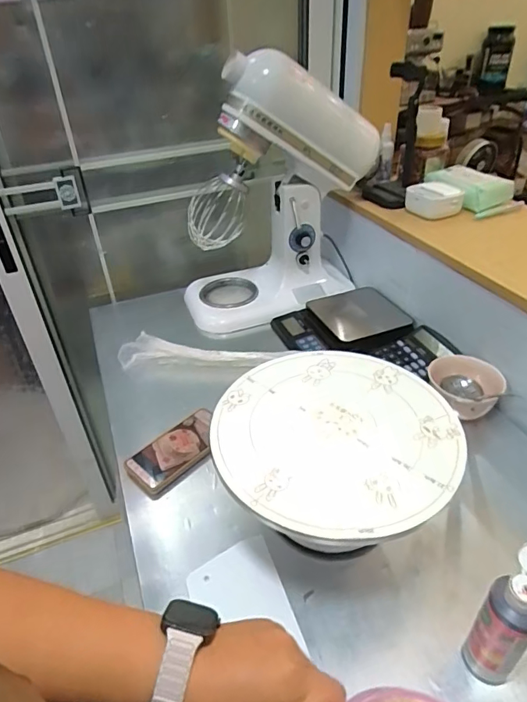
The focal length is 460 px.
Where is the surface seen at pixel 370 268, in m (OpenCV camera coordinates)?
(0.239, -0.185, 1.035)

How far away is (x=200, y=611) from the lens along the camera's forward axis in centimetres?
36.3

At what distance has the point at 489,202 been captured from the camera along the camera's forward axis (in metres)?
0.927

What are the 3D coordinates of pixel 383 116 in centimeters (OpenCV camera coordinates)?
(26.8, -52.5, 102.7)

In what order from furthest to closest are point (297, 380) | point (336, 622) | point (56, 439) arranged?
1. point (56, 439)
2. point (297, 380)
3. point (336, 622)

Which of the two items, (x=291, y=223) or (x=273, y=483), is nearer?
(x=273, y=483)

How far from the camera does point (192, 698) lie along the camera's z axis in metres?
0.315

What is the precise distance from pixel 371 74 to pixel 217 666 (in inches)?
41.68

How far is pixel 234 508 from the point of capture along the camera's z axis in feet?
2.055

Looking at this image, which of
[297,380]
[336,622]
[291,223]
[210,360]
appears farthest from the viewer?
[291,223]

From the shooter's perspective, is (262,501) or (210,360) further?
(210,360)

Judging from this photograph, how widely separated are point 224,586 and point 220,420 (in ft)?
0.642

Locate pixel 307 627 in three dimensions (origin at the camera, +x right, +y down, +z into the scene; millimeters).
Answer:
(49, 307, 519)

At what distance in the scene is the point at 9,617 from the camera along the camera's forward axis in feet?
1.020

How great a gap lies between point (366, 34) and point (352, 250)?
43.1 cm

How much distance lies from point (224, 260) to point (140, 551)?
0.907m

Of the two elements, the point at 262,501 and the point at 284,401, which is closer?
the point at 262,501

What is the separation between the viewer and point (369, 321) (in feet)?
3.056

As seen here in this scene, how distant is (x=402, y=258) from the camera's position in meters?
0.933

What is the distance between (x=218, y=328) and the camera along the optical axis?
3.258ft

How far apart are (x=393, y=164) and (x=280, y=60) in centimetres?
41.2

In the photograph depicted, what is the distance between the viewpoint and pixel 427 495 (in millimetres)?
475

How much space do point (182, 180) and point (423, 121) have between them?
1.813ft
